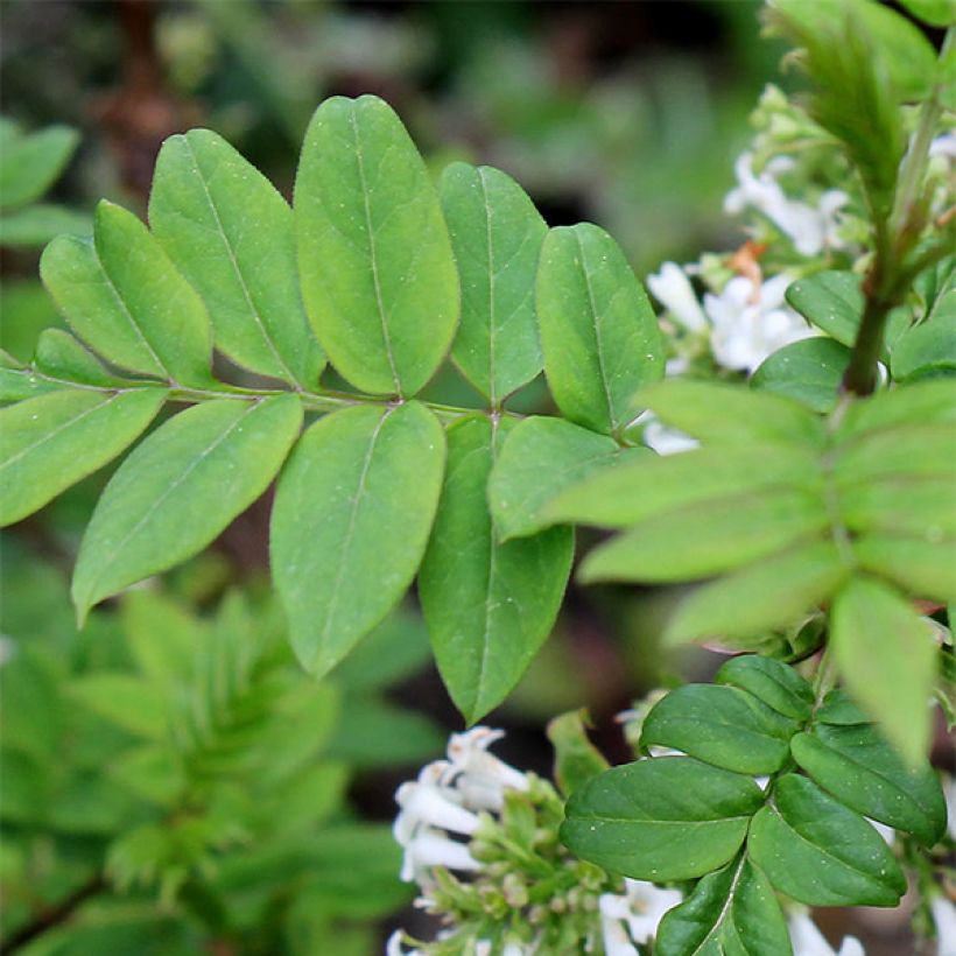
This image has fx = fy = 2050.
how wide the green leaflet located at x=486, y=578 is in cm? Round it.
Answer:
1
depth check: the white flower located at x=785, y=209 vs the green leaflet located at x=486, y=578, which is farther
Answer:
white flower
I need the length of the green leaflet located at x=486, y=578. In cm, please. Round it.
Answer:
2
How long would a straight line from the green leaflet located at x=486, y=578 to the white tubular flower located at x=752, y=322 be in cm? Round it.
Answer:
4
